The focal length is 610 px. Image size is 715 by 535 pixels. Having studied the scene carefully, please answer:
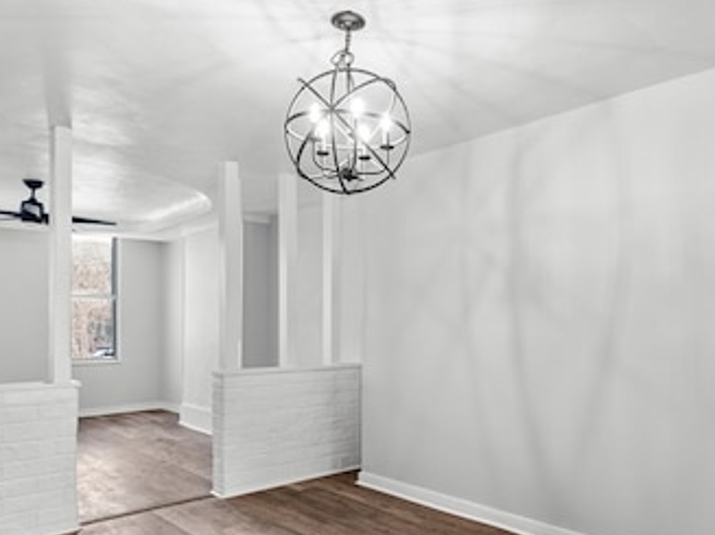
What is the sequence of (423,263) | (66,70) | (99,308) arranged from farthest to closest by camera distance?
(99,308)
(423,263)
(66,70)

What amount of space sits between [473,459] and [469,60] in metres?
2.48

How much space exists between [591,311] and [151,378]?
738 cm

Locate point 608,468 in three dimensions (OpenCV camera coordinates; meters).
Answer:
(1.39, 1.11, 3.11)

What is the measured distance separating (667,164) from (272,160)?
305cm

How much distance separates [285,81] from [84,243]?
662 cm

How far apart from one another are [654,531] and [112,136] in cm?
420

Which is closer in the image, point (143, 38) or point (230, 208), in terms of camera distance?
point (143, 38)

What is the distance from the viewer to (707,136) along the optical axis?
112 inches

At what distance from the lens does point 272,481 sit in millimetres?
4808

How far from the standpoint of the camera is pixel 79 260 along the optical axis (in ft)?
29.9

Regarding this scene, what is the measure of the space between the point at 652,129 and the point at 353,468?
144 inches

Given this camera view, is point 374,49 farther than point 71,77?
No

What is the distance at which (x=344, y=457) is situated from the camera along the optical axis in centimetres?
525

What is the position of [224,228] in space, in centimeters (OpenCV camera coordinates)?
(-100, -28, 514)

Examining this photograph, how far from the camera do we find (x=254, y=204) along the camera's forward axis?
6.97 metres

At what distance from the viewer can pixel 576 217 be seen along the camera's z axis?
3.42 meters

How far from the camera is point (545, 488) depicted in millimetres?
3447

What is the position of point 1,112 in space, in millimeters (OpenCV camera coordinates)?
(-2024, -875, 4115)

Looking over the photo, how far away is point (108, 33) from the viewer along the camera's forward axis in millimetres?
2983

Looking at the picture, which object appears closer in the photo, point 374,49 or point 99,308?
point 374,49

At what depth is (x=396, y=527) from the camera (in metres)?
3.78

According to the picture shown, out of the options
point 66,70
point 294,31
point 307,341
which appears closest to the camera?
point 294,31
